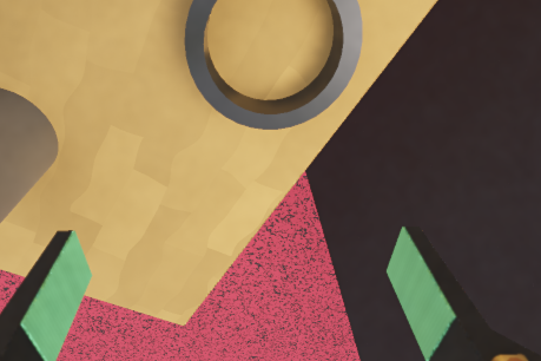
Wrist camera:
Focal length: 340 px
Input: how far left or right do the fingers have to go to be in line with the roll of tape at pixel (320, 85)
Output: Right 4.9 cm
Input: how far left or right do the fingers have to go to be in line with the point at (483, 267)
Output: Right 26.8 cm
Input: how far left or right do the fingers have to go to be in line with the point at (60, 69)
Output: Left 11.2 cm
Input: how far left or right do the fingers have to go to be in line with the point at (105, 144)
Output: Left 9.6 cm
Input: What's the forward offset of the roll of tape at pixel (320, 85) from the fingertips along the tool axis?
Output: 11.7 cm
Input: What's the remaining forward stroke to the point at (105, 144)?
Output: 13.2 cm
